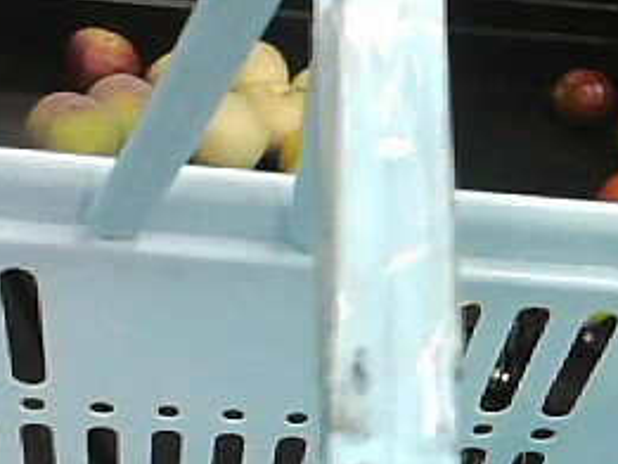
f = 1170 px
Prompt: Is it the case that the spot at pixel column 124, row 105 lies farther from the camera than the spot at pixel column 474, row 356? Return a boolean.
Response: true

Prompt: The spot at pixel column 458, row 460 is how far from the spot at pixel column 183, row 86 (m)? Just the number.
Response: 0.118

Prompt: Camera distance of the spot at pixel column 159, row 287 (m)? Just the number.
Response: 0.260

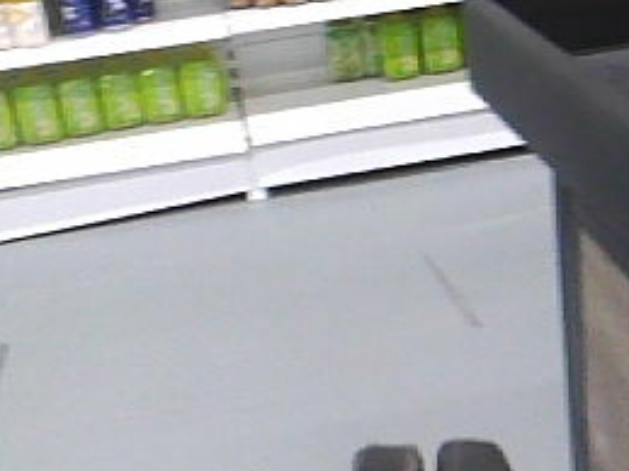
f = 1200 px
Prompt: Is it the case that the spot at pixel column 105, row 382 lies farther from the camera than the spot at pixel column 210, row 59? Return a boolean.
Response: false

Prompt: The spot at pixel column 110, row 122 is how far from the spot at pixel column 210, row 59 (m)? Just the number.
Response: 0.284

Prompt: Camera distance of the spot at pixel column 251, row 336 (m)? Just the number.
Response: 2.217

